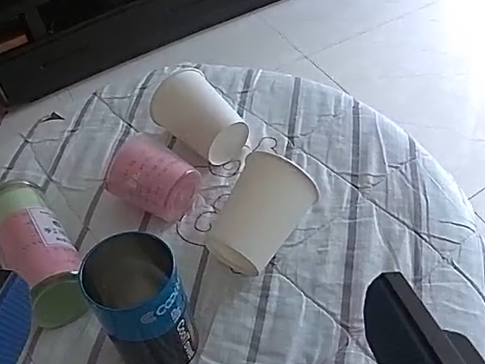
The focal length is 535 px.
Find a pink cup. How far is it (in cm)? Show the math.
Location: (151, 174)
Edge pixels: (113, 153), (192, 207)
Span in pixels = sqrt((192 - 113)**2 + (207 - 153)**2) = 96 px
Physical span ~ 9.0 cm
Depth = focal length * physical span / span in pixels = 535 * 9.0 / 96 = 50.2 cm
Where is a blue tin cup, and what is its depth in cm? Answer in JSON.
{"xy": [142, 302], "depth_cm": 32.8}
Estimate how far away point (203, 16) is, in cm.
202.8
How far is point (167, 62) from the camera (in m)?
1.97
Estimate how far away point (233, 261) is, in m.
0.44
